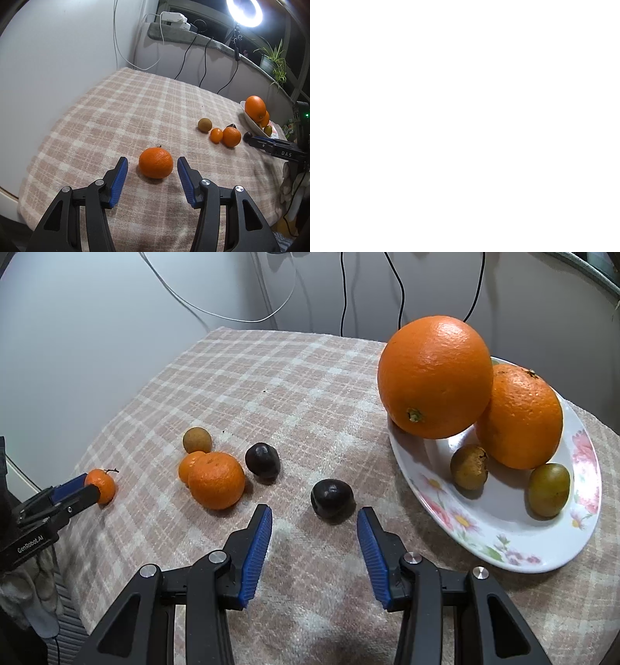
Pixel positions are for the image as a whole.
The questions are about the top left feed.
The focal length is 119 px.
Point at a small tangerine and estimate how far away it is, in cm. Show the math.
Location: (156, 162)
Edges: (138, 166), (172, 160)
Apparent size = sqrt((172 - 138)**2 + (166 - 160)**2) = 35 px
True size ~ 3.6 cm
Distance from the camera = focal length * true size / apparent size = 119 * 3.6 / 35 = 12.2 cm
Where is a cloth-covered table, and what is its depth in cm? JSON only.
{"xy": [116, 108], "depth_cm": 20.7}
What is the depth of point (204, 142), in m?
0.186
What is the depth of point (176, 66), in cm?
49.3
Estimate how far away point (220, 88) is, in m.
0.515
